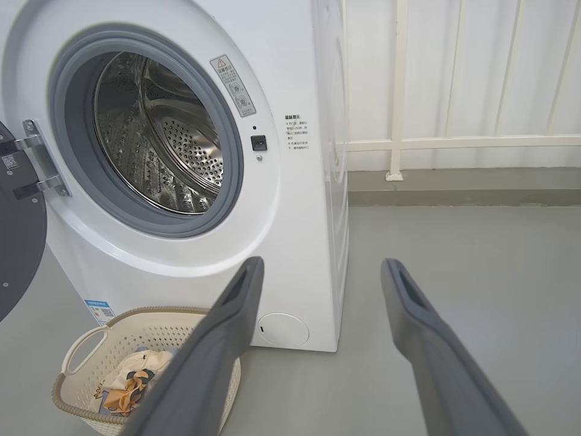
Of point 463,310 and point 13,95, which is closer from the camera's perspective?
point 13,95

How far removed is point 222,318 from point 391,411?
1.849 feet

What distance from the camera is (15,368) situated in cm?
70.0

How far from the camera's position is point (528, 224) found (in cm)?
95.0

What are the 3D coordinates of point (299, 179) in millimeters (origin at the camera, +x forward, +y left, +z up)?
(427, -13, 55)

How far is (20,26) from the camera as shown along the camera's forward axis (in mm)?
409

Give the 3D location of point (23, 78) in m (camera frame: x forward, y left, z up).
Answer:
(0.459, 0.401, 0.210)

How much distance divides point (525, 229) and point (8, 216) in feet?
4.23

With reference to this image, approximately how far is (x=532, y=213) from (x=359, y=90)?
78.2cm

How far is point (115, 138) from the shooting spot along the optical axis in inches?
24.45

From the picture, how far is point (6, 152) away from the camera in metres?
0.47

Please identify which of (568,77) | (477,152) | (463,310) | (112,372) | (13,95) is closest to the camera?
(13,95)

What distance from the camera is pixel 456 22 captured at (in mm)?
970

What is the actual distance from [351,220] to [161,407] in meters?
1.10

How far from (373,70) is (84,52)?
0.95m

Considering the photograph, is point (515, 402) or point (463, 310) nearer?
point (515, 402)

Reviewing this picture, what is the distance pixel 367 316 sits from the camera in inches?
27.62

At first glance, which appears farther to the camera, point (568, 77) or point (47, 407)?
point (568, 77)

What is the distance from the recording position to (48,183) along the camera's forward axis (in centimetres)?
52.6

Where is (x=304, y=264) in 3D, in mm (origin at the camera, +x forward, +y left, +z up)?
(500, -23, -77)

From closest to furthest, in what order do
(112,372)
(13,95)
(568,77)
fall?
(13,95), (112,372), (568,77)

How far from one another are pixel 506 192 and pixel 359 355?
2.891 ft

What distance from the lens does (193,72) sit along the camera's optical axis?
0.40 meters
